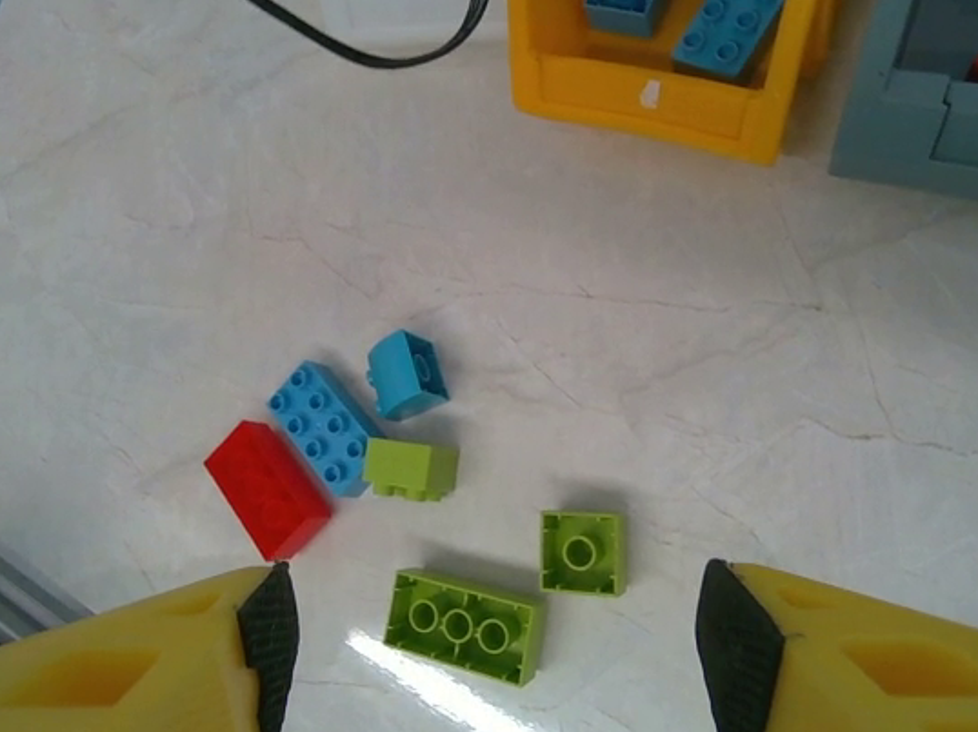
Query: With columns numbered from the left edge, is the column shift that would bring the blue brick @ (322, 424) to the centre negative or positive?
Result: Positive.
Query: A pointer held at the cyan cube @ (404, 371) should indicate the green square. Which way in the image does it aim horizontally, right or left?
Result: Right.
Query: If the small green brick @ (411, 471) rolls and bumps the green square, does the green square get pushed right or left as the camera sees it?
Result: Right.
Query: Would the red brick @ (269, 487) be cut away before the middle if you cropped the photo bit by bit from its left side?
Result: Yes.
